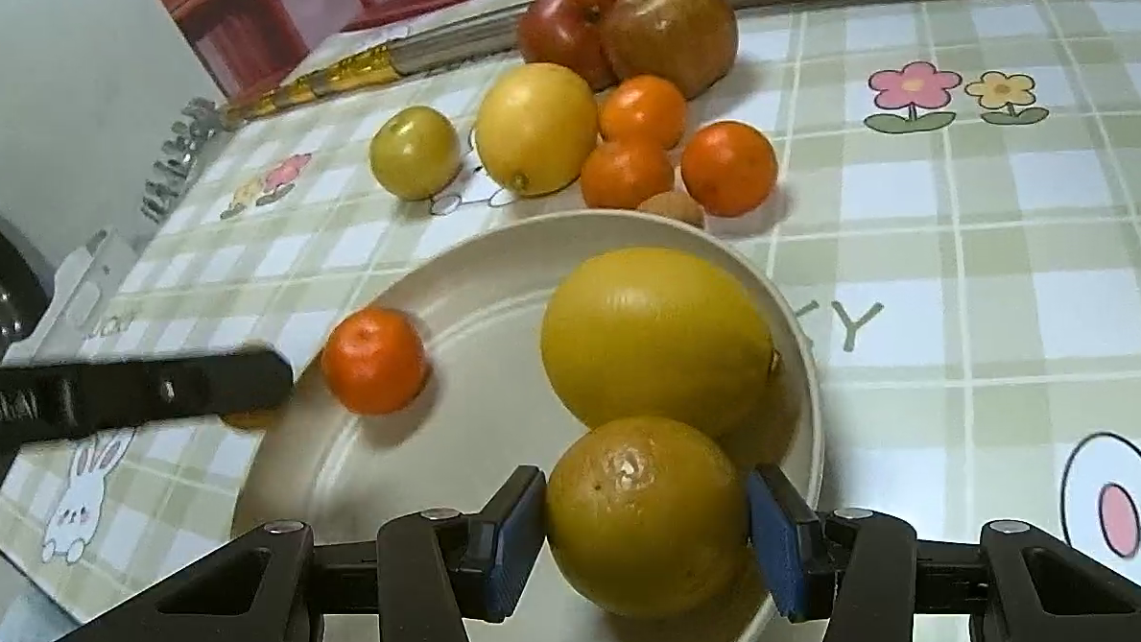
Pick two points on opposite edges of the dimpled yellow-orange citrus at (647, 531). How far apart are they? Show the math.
True size: about 3.9 cm
Opposite edges: (636, 417), (656, 619)
Apparent size = sqrt((656 - 636)^2 + (619 - 417)^2) = 203 px
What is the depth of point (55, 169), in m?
1.11
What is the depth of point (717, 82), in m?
0.34
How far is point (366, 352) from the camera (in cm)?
23.8
